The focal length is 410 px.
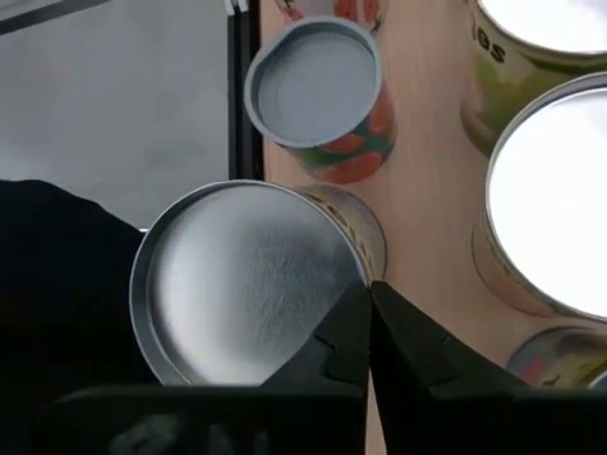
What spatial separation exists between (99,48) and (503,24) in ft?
5.46

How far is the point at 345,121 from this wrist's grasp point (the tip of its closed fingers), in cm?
9.2

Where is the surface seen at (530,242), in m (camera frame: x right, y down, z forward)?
(0.063, 0.004, 0.109)

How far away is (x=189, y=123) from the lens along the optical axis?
4.134 feet

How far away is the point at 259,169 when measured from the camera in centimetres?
28.6

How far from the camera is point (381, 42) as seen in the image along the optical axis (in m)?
0.24

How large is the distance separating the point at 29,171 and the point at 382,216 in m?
1.61

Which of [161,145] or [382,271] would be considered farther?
[161,145]

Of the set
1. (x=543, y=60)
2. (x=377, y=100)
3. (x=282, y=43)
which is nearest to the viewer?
(x=543, y=60)

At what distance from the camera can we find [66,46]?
5.090ft

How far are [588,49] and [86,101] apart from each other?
1.61 m

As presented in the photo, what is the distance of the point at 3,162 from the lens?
154.6cm

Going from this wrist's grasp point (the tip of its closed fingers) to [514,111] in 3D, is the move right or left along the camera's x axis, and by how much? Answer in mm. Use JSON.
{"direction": "right", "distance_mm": 63}

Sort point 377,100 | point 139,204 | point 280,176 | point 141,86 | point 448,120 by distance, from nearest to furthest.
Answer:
point 377,100 → point 448,120 → point 280,176 → point 139,204 → point 141,86

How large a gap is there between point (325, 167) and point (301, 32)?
0.206 feet

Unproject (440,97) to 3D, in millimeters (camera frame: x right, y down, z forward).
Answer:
(76, -72, 222)

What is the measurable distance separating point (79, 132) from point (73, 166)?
0.12 metres

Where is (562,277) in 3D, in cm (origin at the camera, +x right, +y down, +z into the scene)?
(6.9, 1.3, 10.5)

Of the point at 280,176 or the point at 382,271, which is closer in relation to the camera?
the point at 382,271

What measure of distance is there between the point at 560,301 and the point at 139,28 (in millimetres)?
1619

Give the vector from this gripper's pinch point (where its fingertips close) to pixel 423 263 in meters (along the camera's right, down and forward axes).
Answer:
(0.043, 0.000, 0.101)

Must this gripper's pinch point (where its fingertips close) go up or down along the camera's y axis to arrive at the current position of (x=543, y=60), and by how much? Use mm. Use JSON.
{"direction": "up", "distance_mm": 68}

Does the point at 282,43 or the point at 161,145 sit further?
the point at 161,145

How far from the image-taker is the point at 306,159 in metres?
0.19

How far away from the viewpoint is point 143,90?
4.457ft

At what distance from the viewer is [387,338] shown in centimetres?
7.7

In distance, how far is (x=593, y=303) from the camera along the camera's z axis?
0.331 feet
